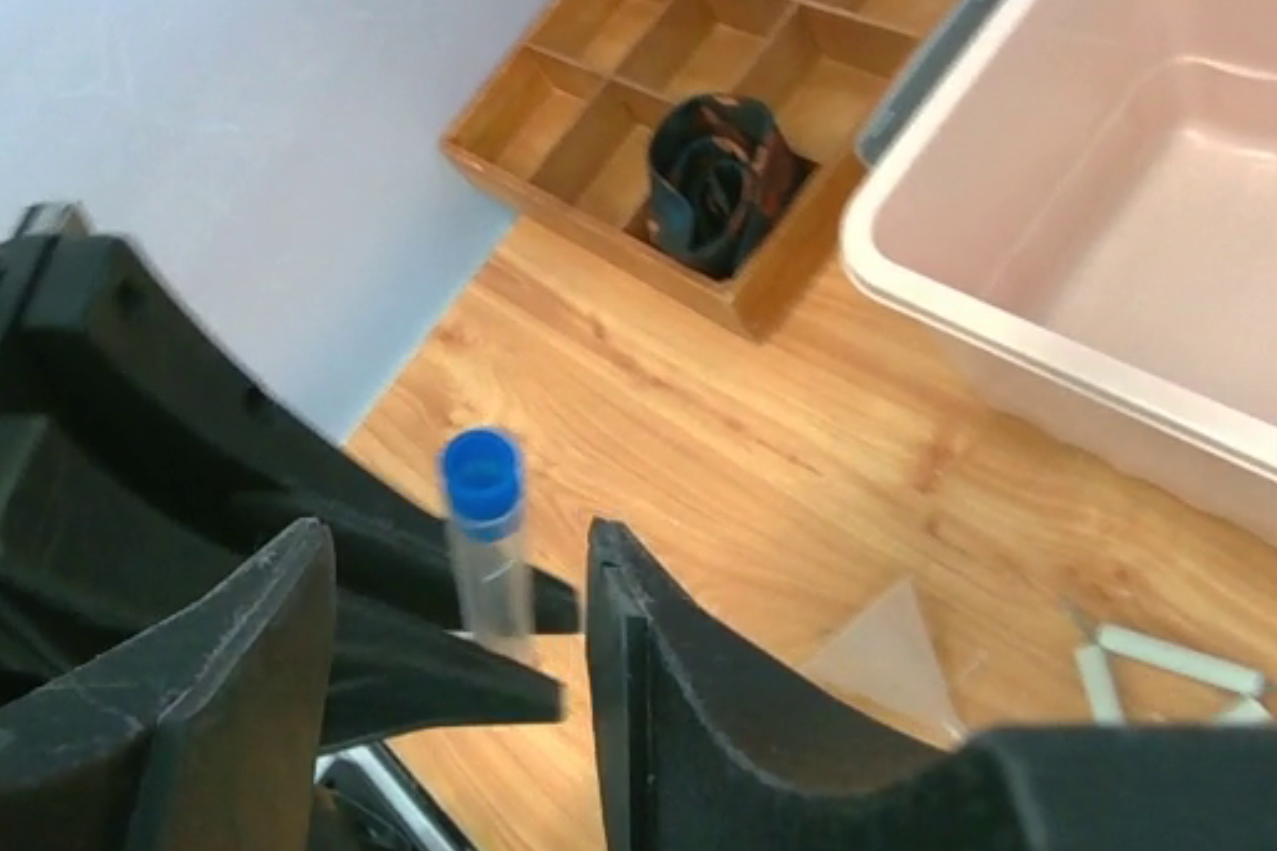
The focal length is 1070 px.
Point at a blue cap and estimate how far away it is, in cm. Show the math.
Pixel: (479, 461)
Opposite edges: (481, 429), (481, 523)
Apparent span = 523 - 429 = 94 px
Physical span ≈ 1.5 cm
Depth = focal length · physical span / apparent span = 1070 · 1.5 / 94 = 17.1 cm
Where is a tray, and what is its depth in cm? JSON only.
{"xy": [655, 33], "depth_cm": 65.8}
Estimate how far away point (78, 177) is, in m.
0.569
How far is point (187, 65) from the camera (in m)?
0.579
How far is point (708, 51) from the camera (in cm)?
67.9
